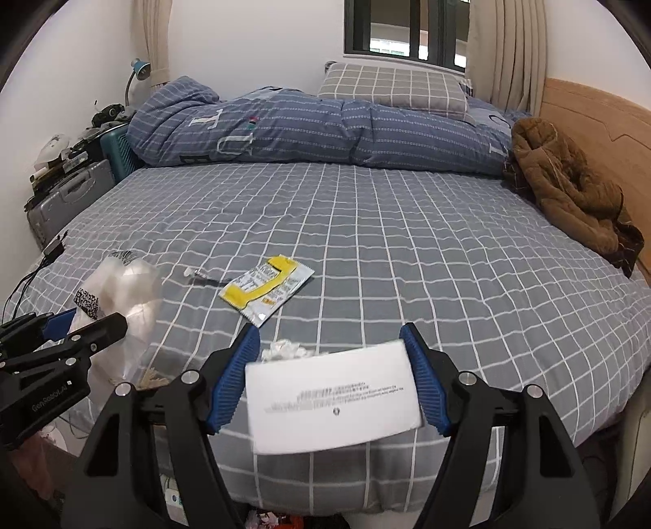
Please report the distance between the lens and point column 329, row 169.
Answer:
About 75.8 centimeters from the camera.
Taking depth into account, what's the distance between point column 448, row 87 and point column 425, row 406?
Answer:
They're about 111.6 centimeters apart.
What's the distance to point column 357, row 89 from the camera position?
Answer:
I'd estimate 81.3 centimeters.
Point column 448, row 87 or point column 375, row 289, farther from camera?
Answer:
Point column 448, row 87 is the more distant one.
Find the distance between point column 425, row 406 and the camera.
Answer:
Around 7.3 centimeters.
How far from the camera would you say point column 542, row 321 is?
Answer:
27.3 centimeters from the camera.
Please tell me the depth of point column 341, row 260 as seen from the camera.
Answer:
It's roughly 37.8 centimeters from the lens.
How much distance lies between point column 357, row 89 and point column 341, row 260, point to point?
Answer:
Around 81.7 centimeters, point to point.
